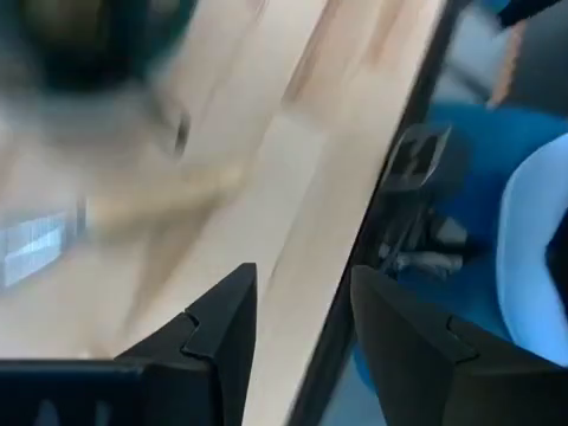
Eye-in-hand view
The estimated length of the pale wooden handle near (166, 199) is 0.10 m.
